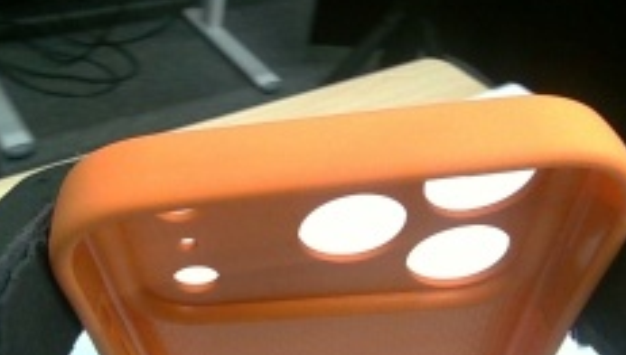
Between the point at (163,126) and the point at (163,36), the nearer to the camera turns out to be the point at (163,126).
In the real scene, the point at (478,6) and the point at (163,126) are separated by 89cm, point to point.
The Euclidean distance from the point at (245,55) to the point at (264,101) measures 20cm.
The camera's distance to the point at (264,101) comes out to 171cm.
The estimated depth of the point at (478,6) from the camera is 157cm.
